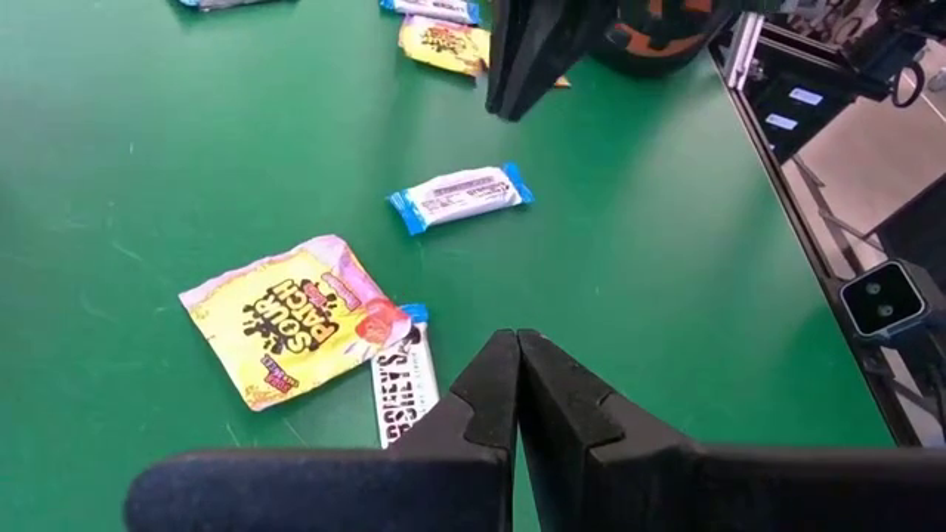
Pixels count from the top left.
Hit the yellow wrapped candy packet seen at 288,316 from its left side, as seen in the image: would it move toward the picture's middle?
yes
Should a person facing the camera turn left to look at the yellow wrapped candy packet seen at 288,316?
no
